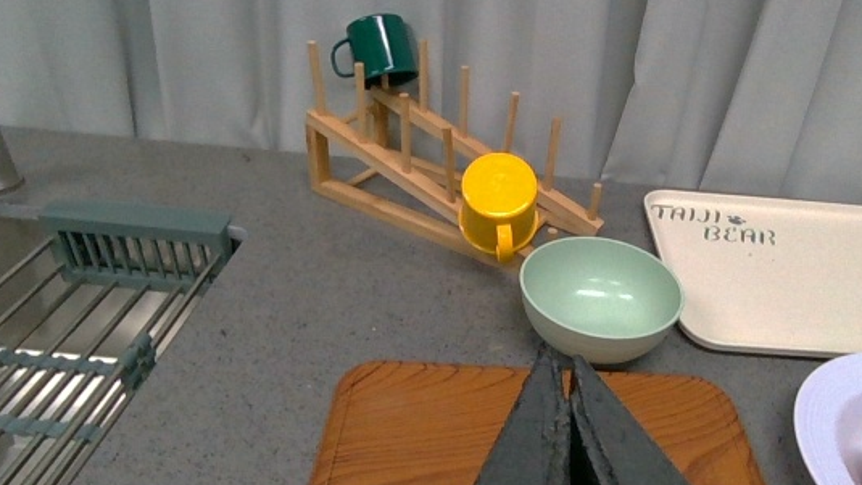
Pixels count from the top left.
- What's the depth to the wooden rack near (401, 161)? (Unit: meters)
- 0.668 meters.
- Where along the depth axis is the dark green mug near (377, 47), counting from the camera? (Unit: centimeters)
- 70.5 centimeters.
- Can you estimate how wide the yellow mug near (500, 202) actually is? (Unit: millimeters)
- 67 millimeters.
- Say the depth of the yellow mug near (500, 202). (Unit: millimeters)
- 560 millimeters.
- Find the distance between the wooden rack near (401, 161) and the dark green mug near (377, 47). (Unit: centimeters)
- 14.1 centimeters.
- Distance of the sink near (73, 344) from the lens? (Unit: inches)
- 24.1 inches.
